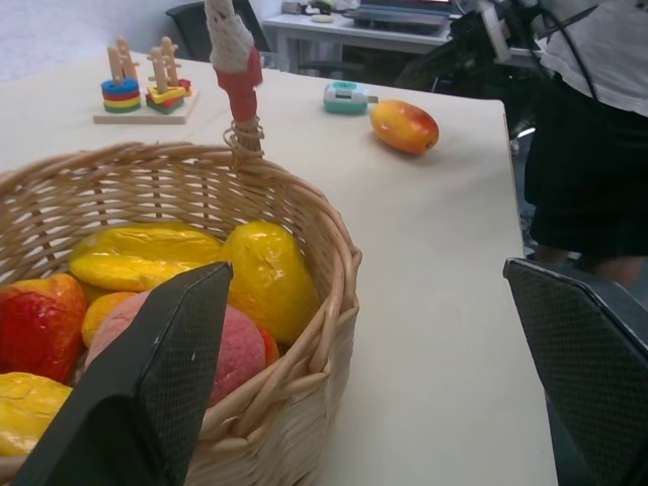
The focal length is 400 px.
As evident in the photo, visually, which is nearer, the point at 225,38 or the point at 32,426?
the point at 32,426

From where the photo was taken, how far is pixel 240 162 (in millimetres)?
238

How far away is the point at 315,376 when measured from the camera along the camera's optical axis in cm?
13.6

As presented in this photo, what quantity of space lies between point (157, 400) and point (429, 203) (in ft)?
1.26

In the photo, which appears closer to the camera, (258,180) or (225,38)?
(225,38)

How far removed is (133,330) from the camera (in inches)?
2.66

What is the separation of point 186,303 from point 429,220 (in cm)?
34.2

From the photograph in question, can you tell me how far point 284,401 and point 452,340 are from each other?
0.18m

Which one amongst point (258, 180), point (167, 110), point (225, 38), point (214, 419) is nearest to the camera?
point (214, 419)

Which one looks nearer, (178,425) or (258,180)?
(178,425)

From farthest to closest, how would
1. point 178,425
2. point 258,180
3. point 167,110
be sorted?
1. point 167,110
2. point 258,180
3. point 178,425

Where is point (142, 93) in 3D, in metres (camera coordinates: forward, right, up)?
(0.617, -0.286, 0.240)

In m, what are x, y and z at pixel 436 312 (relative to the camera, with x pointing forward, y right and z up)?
(0.294, 0.084, -0.049)

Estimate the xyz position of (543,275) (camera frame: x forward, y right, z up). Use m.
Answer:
(0.086, 0.048, -0.007)

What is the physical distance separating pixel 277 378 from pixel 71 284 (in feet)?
0.52

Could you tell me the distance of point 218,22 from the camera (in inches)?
7.16

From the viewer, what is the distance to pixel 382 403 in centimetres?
23.3

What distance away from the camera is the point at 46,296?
20.5 centimetres

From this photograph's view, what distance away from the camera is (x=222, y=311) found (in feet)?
0.32

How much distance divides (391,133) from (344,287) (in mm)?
364

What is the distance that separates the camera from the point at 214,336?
0.292 feet

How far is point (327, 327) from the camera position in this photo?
0.15 metres

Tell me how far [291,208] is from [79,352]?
0.14 meters
